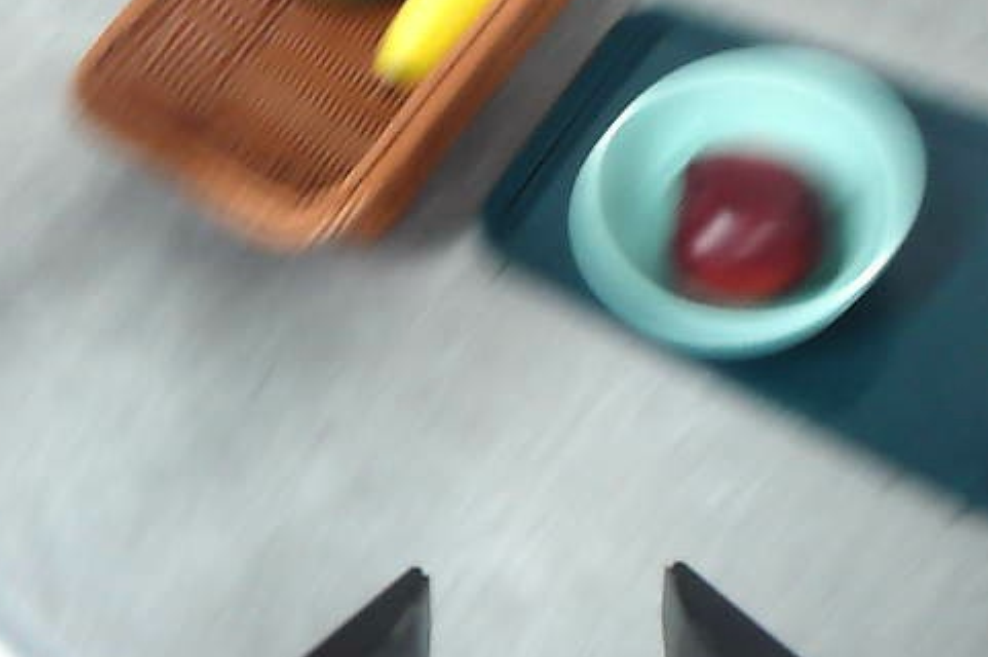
> Of the glossy dark maroon plum and the bowl at (806, 109), which would the gripper's fingertips have to travel a shorter distance to reach?
The glossy dark maroon plum.
> If the dark tray at (980, 366) had to go to where the bowl at (806, 109) is, what would the move be in the camera's left/right, up/down and forward/back directions?
Left by 6.1 cm / up by 10.2 cm / forward by 1.7 cm.
